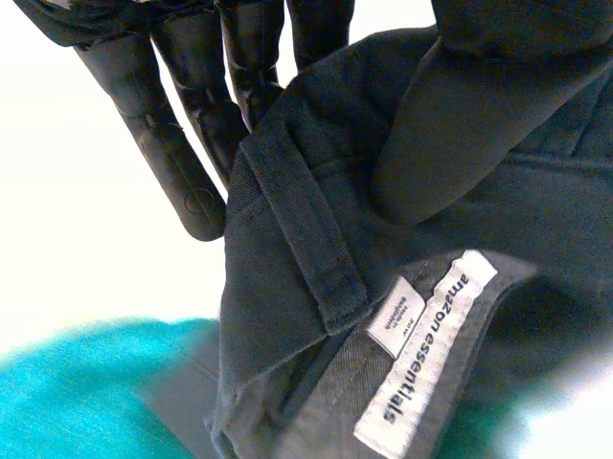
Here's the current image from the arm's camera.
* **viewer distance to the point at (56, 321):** 24 inches
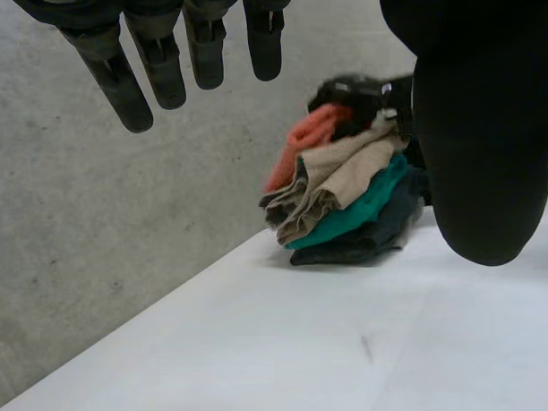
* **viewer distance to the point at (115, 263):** 27 inches
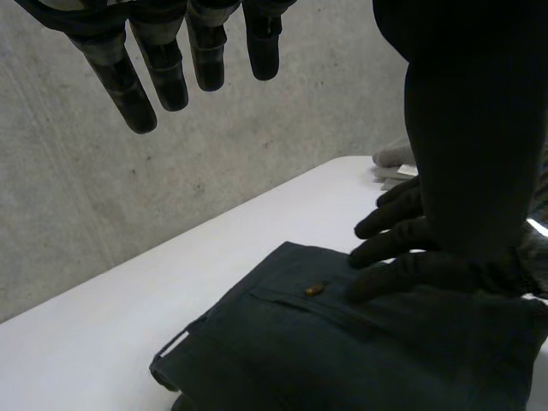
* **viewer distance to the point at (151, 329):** 16 inches
